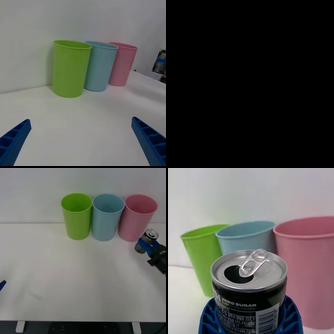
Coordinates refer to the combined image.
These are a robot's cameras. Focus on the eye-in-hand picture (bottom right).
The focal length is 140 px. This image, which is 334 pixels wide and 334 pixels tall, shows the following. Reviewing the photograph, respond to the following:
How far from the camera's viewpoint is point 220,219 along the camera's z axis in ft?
1.650

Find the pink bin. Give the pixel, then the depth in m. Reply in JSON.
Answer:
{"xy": [310, 269], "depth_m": 0.248}

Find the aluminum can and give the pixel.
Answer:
(250, 293)

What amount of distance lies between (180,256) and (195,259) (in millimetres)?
372

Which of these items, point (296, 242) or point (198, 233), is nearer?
point (296, 242)

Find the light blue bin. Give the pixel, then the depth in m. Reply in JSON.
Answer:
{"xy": [249, 236], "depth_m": 0.293}

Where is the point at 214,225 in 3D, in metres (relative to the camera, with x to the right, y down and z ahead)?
(-0.137, -0.096, 0.516)

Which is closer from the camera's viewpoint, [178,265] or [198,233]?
[198,233]

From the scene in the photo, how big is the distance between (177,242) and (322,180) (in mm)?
661

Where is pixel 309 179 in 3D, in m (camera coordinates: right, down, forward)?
(0.142, -0.175, 0.333)

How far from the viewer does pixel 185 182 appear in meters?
0.500

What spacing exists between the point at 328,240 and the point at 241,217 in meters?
0.306

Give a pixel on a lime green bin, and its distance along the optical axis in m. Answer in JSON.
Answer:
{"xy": [201, 252], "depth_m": 0.394}

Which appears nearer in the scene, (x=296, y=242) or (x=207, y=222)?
(x=296, y=242)

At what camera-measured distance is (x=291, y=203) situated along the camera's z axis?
0.374m

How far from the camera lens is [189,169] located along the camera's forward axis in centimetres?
46.9

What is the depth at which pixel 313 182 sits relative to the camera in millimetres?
331

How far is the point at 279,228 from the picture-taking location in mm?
332

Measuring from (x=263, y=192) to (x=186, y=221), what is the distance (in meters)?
0.369

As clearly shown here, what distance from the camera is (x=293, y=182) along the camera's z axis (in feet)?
1.150

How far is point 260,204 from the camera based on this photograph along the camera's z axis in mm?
415
